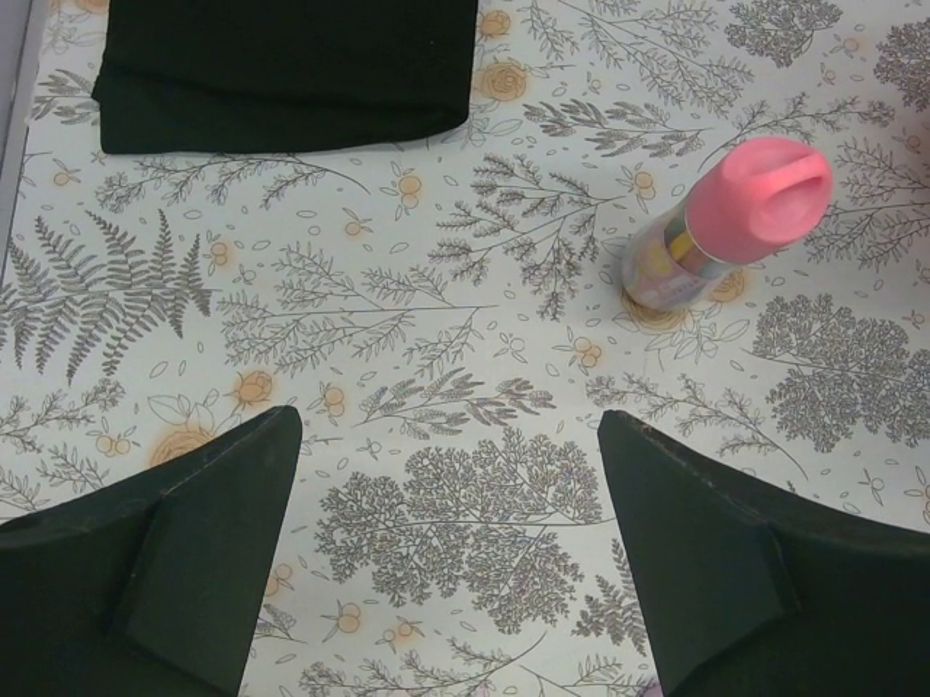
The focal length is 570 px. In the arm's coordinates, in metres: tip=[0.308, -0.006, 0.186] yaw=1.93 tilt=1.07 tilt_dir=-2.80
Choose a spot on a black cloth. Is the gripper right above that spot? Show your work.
Black cloth: pixel (201, 76)
Where the gripper would land: (441, 443)
Gap right in the image ≈ -0.142 m
Gap up in the image ≈ 0.209 m
Image right, in the arm's axes = (cos(yaw), sin(yaw)) = (cos(1.93), sin(1.93)) = (-0.352, 0.936)
Image up, in the arm's axes = (-sin(yaw), cos(yaw)) = (-0.936, -0.352)
Move = gap right × image right + gap up × image up = -0.142 × (-0.352, 0.936) + 0.209 × (-0.936, -0.352) = (-0.146, -0.206) m
Goal = tip + move = (0.308, -0.006) + (-0.146, -0.206) = (0.162, -0.212) m
Length of the move = √((-0.146)² + (-0.206)²) = 0.252 m
Lined up (within 0.02 m)? 0.252 ≥ 0.02, so no
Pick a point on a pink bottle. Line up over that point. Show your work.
Pink bottle: pixel (763, 196)
Where the gripper would land: (441, 443)
Gap right in the image ≈ 0.111 m
Gap up in the image ≈ 0.082 m
Image right, in the arm's axes = (cos(yaw), sin(yaw)) = (cos(1.93), sin(1.93)) = (-0.352, 0.936)
Image up, in the arm's axes = (-sin(yaw), cos(yaw)) = (-0.936, -0.352)
Move = gap right × image right + gap up × image up = 0.111 × (-0.352, 0.936) + 0.082 × (-0.936, -0.352) = (-0.116, 0.075) m
Goal = tip + move = (0.308, -0.006) + (-0.116, 0.075) = (0.192, 0.069) m
Length of the move = √((-0.116)² + 0.075²) = 0.138 m
Already lined up (within 0.02 m)? 0.138 ≥ 0.02, so no
